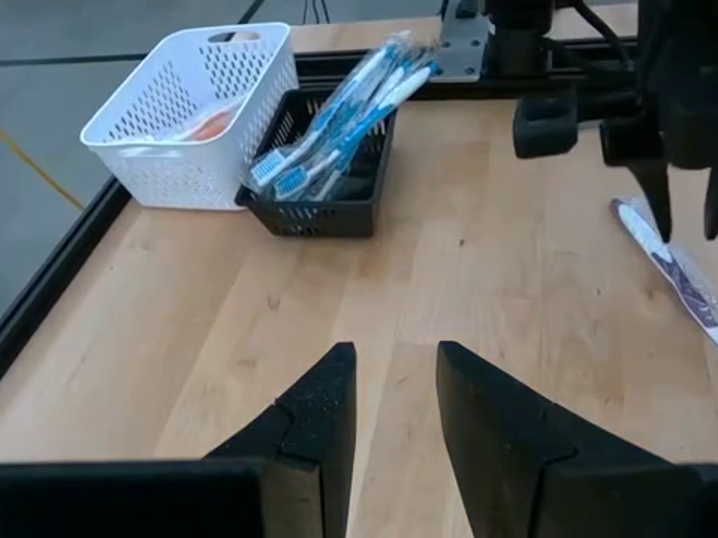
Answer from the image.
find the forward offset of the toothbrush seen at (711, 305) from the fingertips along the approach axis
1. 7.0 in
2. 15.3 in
1
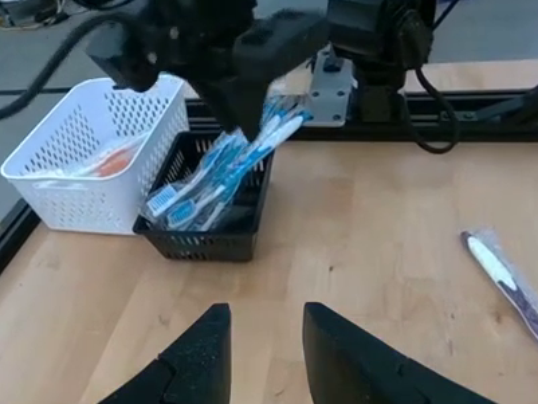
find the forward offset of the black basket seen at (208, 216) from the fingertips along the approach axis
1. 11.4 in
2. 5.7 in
1
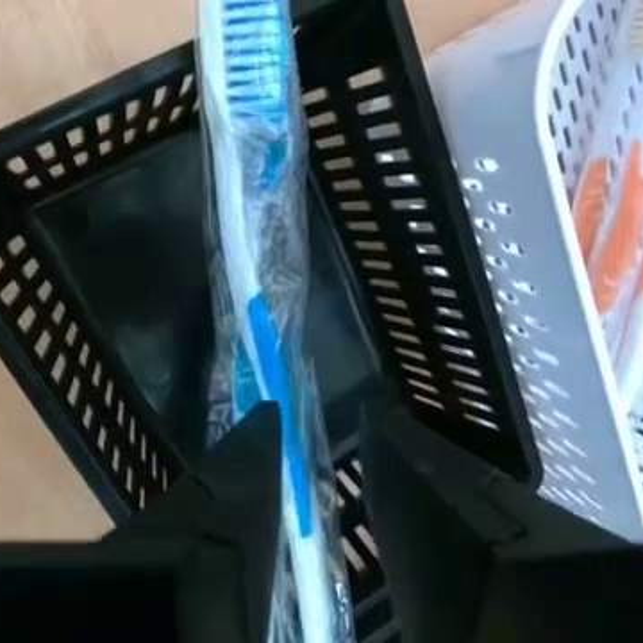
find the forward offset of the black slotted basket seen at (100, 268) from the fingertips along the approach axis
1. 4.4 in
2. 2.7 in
2
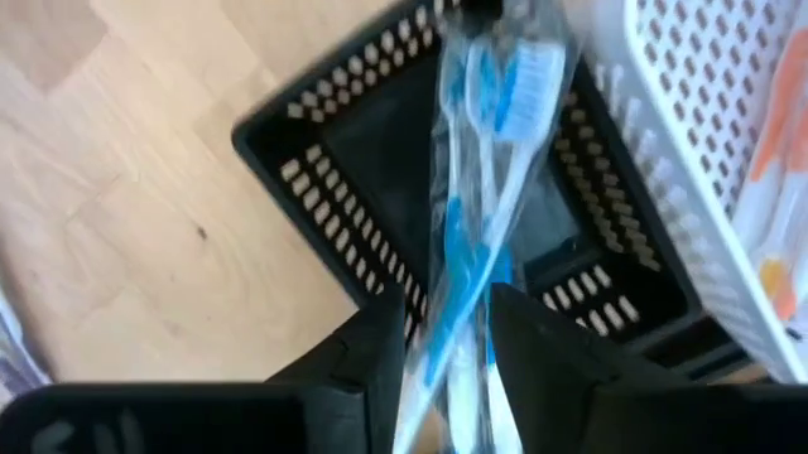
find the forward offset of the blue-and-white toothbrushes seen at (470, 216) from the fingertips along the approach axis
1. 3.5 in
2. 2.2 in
2
